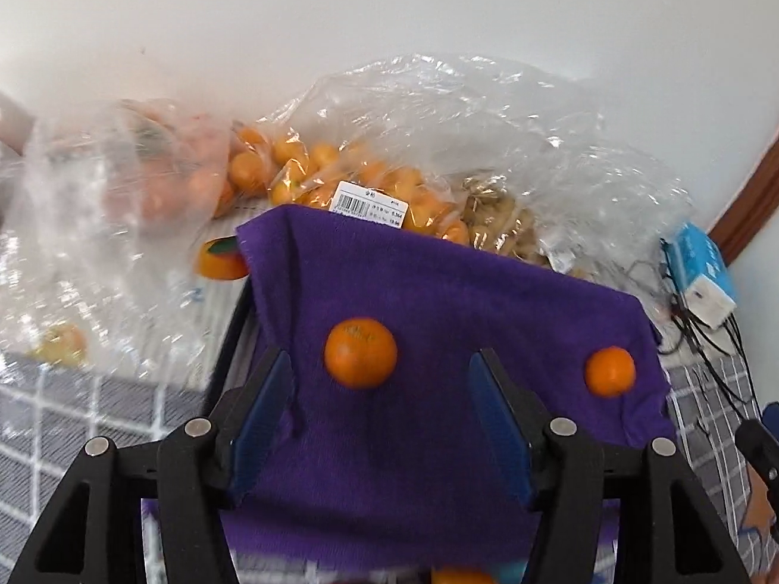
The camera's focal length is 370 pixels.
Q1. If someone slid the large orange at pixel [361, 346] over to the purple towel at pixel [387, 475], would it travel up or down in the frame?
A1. down

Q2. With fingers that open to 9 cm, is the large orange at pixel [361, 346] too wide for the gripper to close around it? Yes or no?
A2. no

